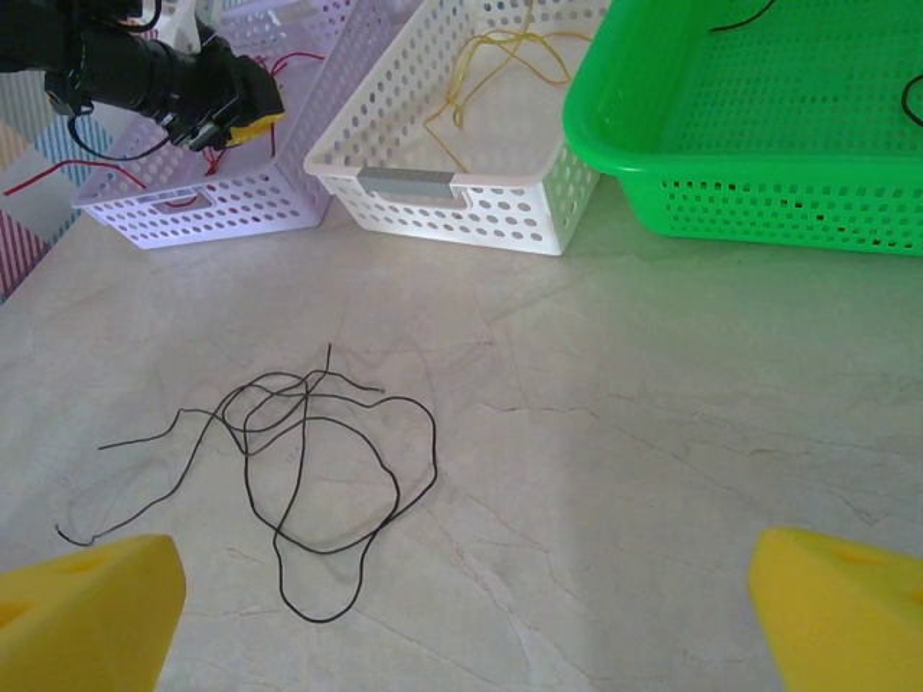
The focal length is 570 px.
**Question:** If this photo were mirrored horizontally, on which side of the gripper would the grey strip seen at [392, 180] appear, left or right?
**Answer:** right

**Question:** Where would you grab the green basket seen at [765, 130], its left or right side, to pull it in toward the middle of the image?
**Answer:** left

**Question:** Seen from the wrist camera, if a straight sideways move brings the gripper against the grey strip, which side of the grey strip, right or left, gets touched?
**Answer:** right

